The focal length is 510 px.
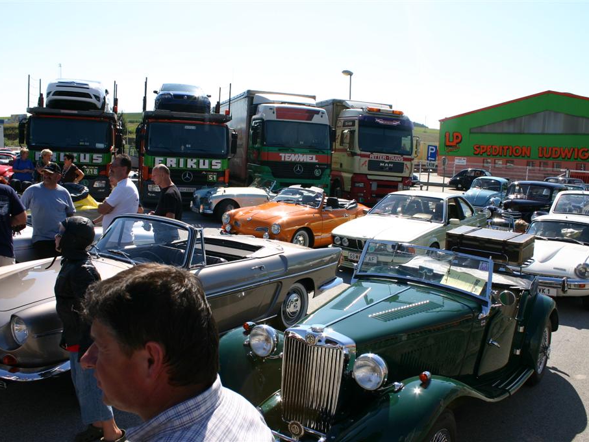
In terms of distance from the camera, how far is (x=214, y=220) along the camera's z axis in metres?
14.8

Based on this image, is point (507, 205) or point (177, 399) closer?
point (177, 399)

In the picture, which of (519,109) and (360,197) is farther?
(519,109)

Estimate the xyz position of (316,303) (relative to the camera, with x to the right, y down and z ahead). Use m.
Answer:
(0.33, 1.22, 7.57)

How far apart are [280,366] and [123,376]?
262cm

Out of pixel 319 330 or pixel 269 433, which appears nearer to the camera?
pixel 269 433

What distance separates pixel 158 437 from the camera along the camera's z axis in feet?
4.06

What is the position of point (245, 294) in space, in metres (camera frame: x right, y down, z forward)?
(-0.52, 0.78, 5.46)

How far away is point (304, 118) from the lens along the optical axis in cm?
1673

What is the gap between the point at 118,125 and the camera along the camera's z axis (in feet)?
50.0

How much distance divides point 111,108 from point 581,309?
48.9 feet

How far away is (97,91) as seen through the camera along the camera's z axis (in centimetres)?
1477

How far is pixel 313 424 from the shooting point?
10.8ft

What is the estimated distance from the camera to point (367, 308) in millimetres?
3994

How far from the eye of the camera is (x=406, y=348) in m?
3.74

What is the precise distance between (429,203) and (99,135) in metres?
9.04

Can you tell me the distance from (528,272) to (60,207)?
667 cm

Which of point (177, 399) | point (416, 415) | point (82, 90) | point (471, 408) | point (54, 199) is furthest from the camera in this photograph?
point (82, 90)

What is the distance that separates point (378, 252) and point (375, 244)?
128mm

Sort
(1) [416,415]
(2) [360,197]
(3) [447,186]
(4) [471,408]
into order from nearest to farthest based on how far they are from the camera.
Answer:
(1) [416,415]
(4) [471,408]
(2) [360,197]
(3) [447,186]

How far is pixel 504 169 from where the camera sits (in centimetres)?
3720

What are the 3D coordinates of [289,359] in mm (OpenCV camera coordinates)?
(-34, 918, 3404)

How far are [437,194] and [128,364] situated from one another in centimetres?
984
